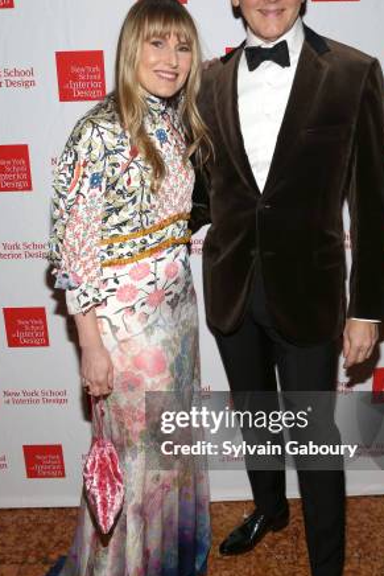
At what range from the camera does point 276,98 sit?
198 cm

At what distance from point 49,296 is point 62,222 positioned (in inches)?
35.5

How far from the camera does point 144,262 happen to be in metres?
1.90

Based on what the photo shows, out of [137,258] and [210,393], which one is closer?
[137,258]

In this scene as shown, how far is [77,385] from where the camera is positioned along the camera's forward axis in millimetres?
2762

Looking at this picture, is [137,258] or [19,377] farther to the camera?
[19,377]

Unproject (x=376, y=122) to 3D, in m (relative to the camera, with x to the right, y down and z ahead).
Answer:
(0.57, -0.51, 1.92)

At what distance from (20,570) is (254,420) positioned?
111 cm

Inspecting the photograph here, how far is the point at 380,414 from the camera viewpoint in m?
2.82

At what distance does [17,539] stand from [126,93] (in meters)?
1.94

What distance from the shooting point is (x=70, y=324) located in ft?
8.79

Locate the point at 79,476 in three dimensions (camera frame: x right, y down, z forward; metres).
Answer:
(-0.52, 0.87, 2.89)

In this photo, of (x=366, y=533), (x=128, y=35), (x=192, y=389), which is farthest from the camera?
(x=366, y=533)

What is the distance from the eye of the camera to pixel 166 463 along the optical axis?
2.07 m

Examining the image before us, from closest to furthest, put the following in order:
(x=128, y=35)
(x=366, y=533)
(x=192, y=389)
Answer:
(x=128, y=35), (x=192, y=389), (x=366, y=533)

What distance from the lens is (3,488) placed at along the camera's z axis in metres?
2.93

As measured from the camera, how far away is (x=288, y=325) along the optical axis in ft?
6.62

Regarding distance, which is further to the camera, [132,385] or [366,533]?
[366,533]

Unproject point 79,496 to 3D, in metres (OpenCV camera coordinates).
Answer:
(-0.52, 0.96, 2.90)

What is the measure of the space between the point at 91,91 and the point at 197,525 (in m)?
1.69

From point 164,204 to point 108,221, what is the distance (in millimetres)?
188

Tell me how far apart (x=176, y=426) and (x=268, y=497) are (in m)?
0.73

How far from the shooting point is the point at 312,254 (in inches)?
78.0
